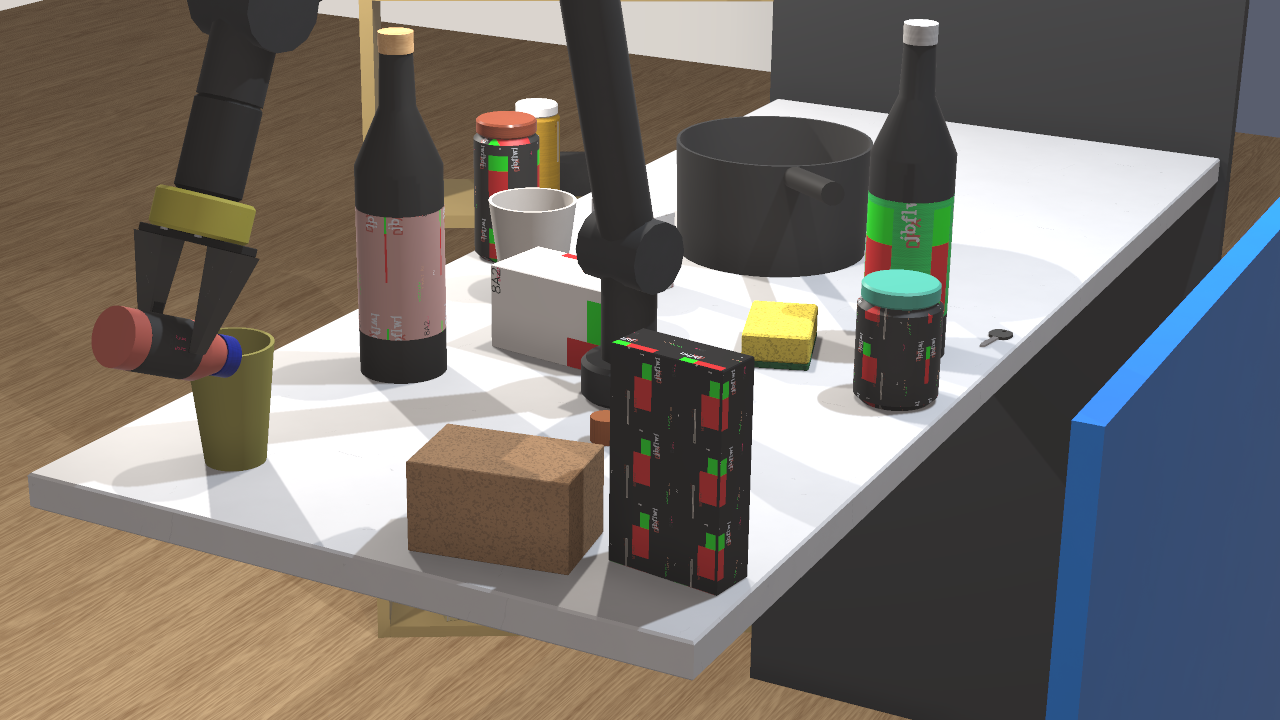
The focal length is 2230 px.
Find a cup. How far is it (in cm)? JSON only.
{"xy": [237, 405], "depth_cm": 172.8}
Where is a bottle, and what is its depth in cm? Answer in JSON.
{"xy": [400, 230], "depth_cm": 188.7}
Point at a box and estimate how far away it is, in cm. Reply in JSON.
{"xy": [505, 498], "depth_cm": 158.1}
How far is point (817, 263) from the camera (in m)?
2.229
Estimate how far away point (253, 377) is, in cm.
172.4
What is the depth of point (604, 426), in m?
1.804
